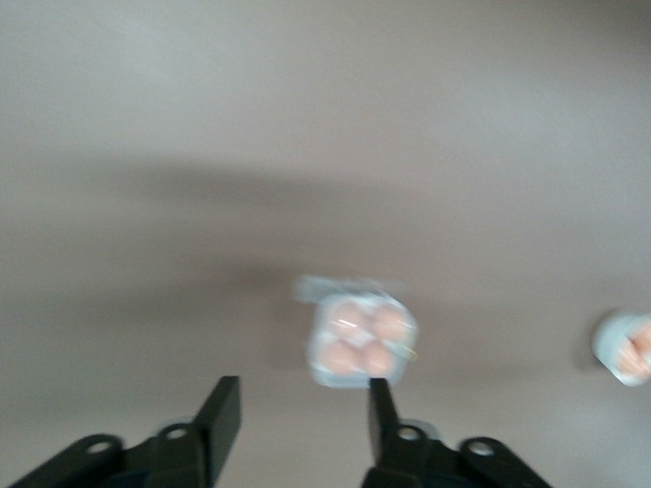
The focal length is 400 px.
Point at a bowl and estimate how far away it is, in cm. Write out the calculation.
Location: (623, 348)
Endpoints: (620, 311), (620, 381)
Span in the image = 381 − 311 = 70 px
Actual span ≈ 12.2 cm
Depth = focal length × actual span ÷ span in the image = 400 × 12.2 ÷ 70 = 69.7 cm
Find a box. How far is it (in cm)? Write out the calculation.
Location: (360, 341)
Endpoints: (357, 282), (357, 387)
Span in the image = 387 − 282 = 105 px
Actual span ≈ 13.2 cm
Depth = focal length × actual span ÷ span in the image = 400 × 13.2 ÷ 105 = 50.3 cm
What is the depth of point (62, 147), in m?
0.329
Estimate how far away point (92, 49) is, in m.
0.313
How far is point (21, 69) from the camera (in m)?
0.304
